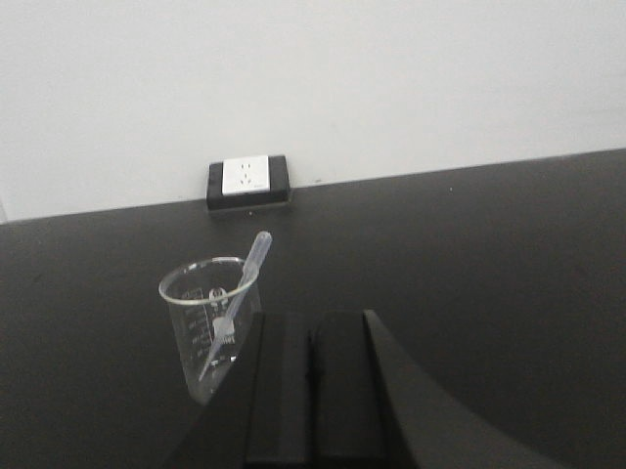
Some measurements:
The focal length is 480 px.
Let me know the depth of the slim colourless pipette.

roughly 0.349 m

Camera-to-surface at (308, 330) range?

roughly 0.107 m

